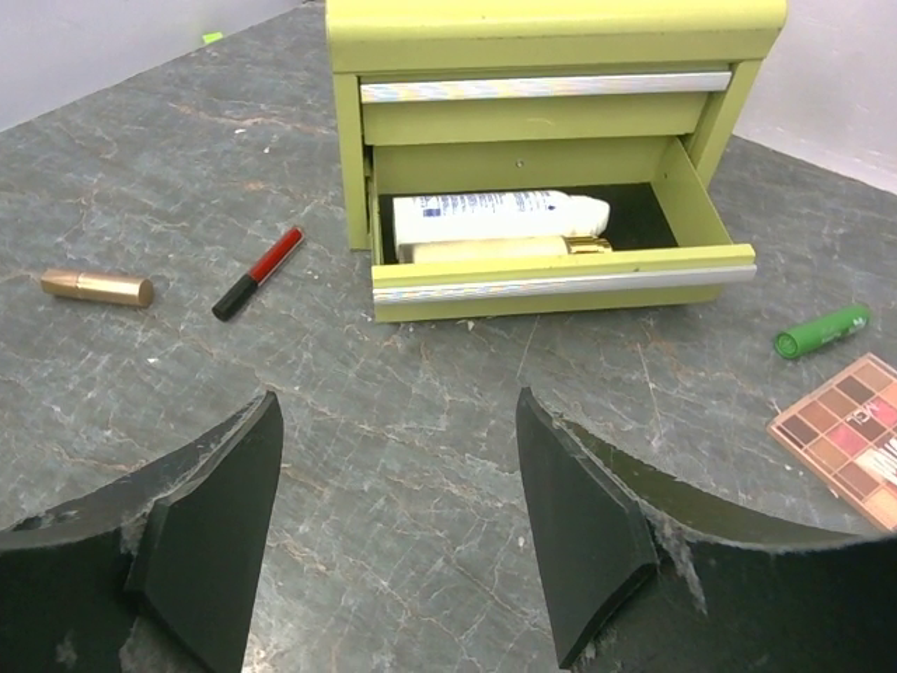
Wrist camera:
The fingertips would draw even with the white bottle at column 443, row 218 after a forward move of 25 centimeters.
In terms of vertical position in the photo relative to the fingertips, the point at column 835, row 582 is further down.
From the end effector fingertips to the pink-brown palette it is 36 centimeters.
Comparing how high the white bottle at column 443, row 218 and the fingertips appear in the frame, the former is higher.
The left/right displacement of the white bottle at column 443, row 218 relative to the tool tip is 3 centimeters to the right.
